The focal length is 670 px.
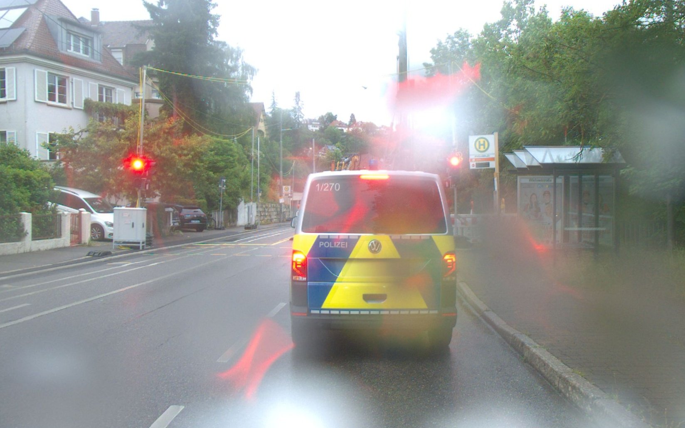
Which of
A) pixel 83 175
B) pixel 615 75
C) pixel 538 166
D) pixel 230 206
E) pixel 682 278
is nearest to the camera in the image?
pixel 682 278

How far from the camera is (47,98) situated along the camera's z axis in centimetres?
3508

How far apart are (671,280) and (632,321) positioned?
10.2ft

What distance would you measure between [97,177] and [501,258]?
70.2 ft

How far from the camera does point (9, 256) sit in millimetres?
18884

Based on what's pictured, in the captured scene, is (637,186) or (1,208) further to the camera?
(1,208)

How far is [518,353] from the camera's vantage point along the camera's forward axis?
773 centimetres

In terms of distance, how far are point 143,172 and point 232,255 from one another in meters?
5.23

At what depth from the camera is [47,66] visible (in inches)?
1380

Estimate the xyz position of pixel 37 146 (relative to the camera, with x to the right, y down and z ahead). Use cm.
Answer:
(-1553, -327, 3452)

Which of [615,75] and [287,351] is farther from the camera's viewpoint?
[615,75]

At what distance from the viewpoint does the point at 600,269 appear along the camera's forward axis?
1253cm

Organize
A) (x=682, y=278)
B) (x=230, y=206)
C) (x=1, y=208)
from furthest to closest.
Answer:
(x=230, y=206) → (x=1, y=208) → (x=682, y=278)

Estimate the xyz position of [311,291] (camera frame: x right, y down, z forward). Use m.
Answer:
(-0.32, 0.78, 7.04)

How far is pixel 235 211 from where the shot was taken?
148ft

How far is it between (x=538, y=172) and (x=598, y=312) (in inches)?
396

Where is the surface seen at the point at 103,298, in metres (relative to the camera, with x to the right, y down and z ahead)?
(-4.06, 1.36, 11.53)

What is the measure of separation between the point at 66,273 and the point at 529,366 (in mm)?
11763

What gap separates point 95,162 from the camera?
29.5m

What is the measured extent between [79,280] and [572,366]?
36.2 ft

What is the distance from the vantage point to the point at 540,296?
36.5 ft

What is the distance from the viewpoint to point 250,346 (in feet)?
25.1

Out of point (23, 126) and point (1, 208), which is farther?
point (23, 126)
